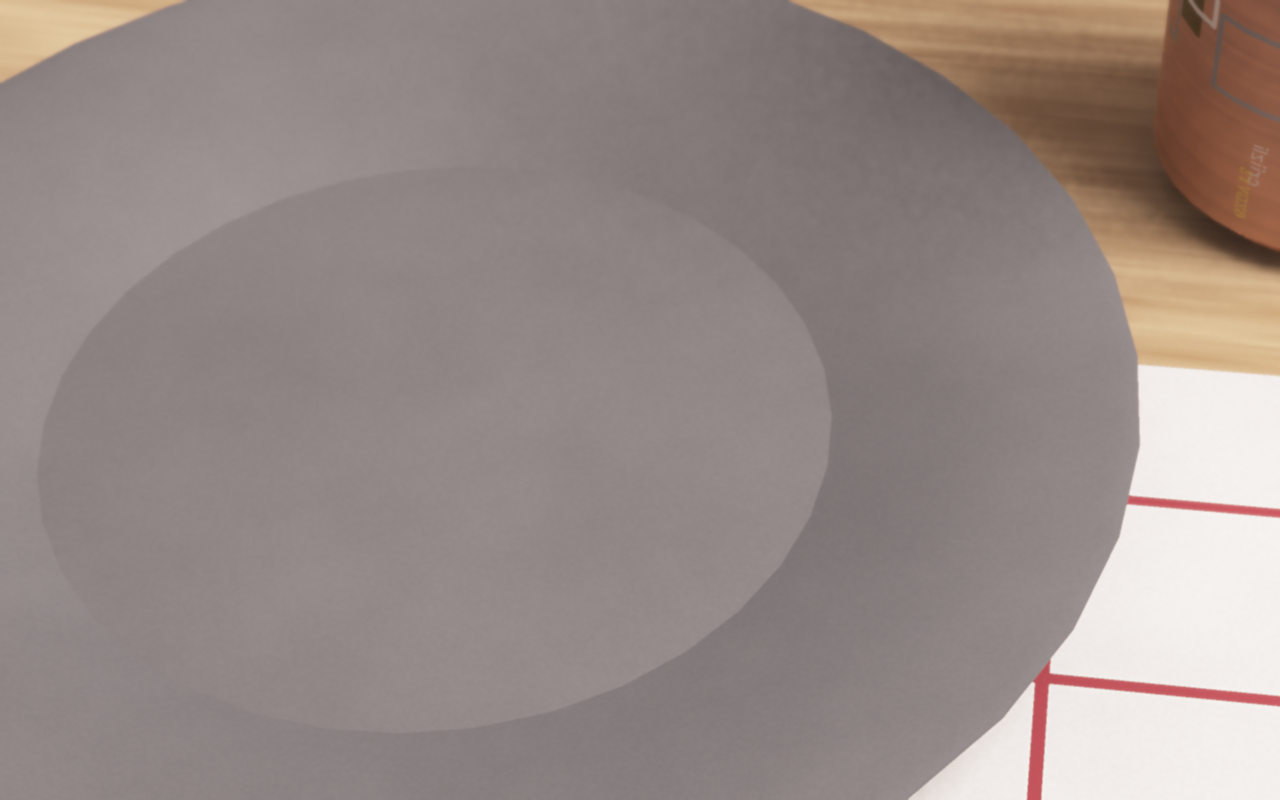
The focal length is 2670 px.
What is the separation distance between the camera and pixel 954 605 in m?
0.385

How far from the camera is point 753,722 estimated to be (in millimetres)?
374

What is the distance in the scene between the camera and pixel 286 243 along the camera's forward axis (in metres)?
0.461

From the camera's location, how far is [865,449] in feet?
1.371

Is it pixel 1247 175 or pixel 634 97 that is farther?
pixel 634 97

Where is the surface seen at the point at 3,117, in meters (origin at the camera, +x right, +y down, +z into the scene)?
(-0.112, -0.050, 0.471)

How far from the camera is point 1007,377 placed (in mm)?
419

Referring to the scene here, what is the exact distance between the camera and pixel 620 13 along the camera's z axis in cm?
48.8

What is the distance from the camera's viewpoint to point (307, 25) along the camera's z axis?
1.605ft

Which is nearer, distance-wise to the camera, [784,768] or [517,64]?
[784,768]

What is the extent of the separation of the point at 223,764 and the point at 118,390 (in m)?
0.086

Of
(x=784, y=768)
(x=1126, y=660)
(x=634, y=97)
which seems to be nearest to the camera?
(x=784, y=768)

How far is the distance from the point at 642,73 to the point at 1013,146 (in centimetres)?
7.0

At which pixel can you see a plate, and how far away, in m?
(534, 407), 0.430 m

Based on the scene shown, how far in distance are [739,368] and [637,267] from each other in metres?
0.030

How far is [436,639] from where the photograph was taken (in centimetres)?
39.6

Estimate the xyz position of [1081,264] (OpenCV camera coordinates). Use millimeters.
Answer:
(71, -22, 431)

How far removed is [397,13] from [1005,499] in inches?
6.31
